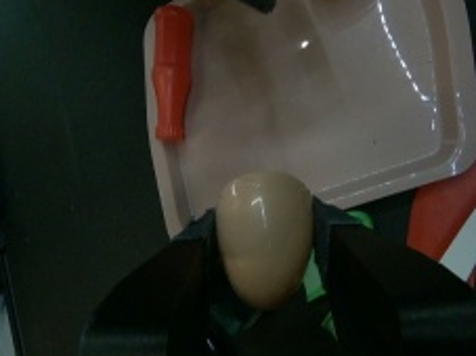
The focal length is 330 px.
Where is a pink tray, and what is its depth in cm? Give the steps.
Pixel: (399, 103)
Opposite edges: (148, 96), (471, 45)
Span in the image = sqrt((471 - 148)^2 + (96 - 45)^2) = 327 px
Actual span: about 21.8 cm
Depth = focal length * actual span / span in the image = 330 * 21.8 / 327 = 22.0 cm
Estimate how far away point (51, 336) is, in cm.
27.9
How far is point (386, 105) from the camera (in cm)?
21.1
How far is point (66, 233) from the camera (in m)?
0.28
